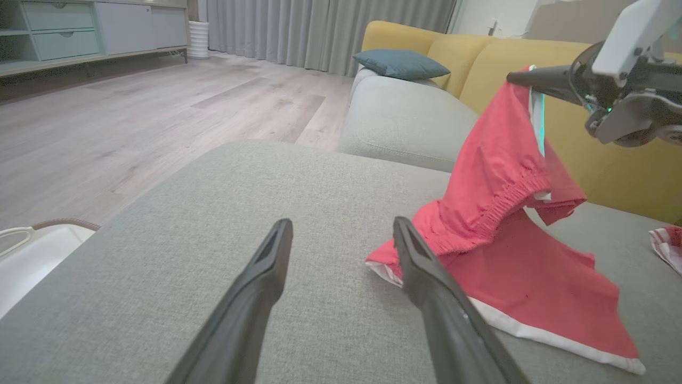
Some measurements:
farther from camera (the spot at column 614, row 72 vs the spot at column 161, row 166): The spot at column 161, row 166
sensor-to-spot at column 344, row 358 distance: 188 mm
farther item, the spot at column 323, row 367 vs the spot at column 604, row 257: The spot at column 604, row 257
